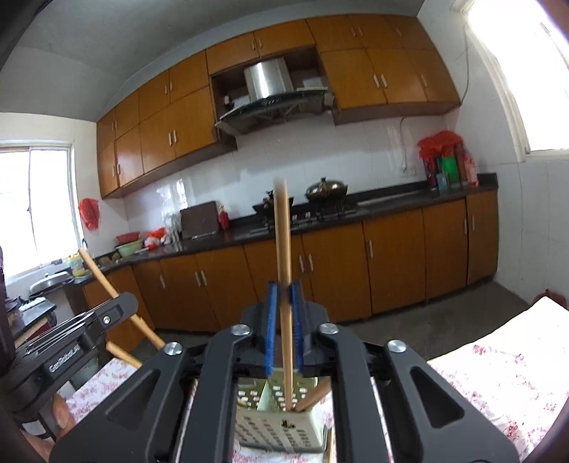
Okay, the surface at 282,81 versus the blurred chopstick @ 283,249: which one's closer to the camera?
the blurred chopstick @ 283,249

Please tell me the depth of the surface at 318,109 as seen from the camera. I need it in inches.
63.0 inches

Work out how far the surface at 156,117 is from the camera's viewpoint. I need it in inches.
60.8 inches

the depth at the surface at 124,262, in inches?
61.4 inches

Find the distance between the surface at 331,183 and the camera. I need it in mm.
1463 millimeters

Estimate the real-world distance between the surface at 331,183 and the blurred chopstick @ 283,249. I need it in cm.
143.0 centimeters

